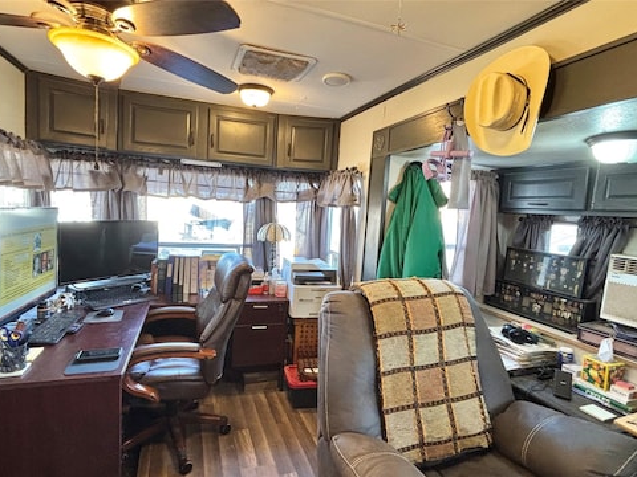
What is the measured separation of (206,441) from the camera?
82.7 inches

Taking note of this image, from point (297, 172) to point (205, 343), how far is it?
6.15 feet

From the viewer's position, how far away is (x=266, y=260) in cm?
321

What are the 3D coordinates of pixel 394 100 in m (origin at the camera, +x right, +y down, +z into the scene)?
(0.50, -0.93, 2.34)

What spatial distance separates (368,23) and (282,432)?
2.39 metres

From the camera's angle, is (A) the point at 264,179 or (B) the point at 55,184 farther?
(A) the point at 264,179

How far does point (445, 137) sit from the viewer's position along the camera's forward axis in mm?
1795

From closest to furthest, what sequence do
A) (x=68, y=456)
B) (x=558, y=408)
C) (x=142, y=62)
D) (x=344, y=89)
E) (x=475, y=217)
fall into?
(x=68, y=456)
(x=558, y=408)
(x=142, y=62)
(x=344, y=89)
(x=475, y=217)

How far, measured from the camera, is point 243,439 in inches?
84.6

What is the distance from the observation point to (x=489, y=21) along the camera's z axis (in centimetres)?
148

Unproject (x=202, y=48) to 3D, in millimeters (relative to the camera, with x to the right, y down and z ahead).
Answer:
(-627, -1020, 1800)

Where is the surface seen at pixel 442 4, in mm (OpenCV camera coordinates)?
(483, -922, 1381)

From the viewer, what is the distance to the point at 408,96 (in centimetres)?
221

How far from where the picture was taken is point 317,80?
219 centimetres

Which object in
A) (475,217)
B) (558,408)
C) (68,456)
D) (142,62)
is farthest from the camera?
(475,217)

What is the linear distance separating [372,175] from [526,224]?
50.9 inches

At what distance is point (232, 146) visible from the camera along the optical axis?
2830 millimetres

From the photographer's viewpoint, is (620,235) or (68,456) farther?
(620,235)

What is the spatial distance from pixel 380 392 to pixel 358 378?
107 mm

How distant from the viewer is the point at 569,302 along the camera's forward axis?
7.28ft

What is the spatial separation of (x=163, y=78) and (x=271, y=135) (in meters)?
0.95

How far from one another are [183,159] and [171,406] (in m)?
1.85

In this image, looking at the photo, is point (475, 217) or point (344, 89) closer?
point (344, 89)
